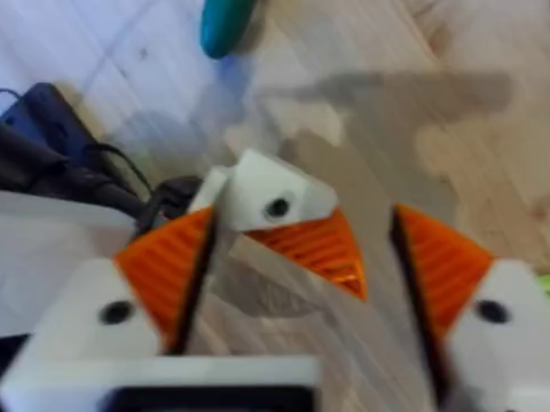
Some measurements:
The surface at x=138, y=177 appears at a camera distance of 40.2 cm.
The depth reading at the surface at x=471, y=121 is 33.7 cm.
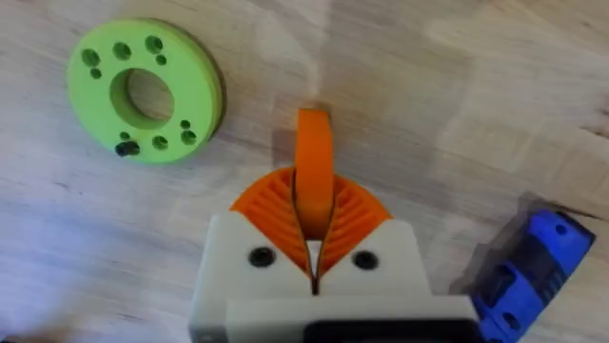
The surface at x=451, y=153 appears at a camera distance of 25.1 cm.
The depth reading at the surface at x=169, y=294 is 30.5 cm.
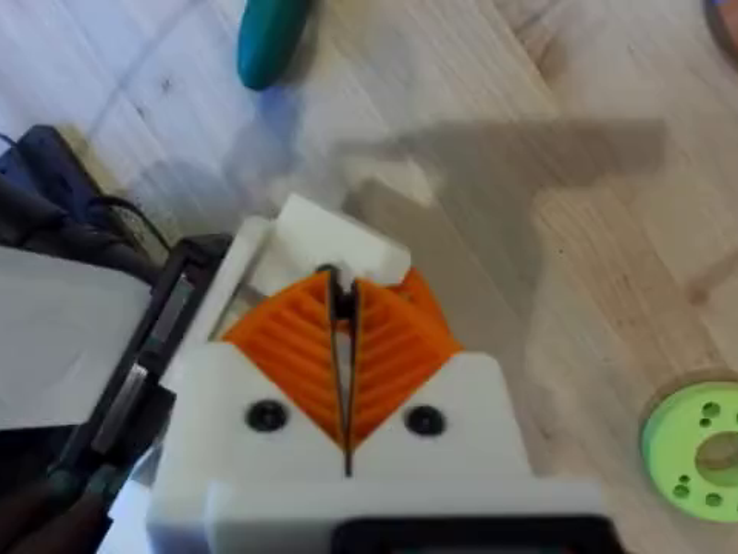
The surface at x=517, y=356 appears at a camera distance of 38.3 cm.
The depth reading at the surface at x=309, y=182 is 37.7 cm.
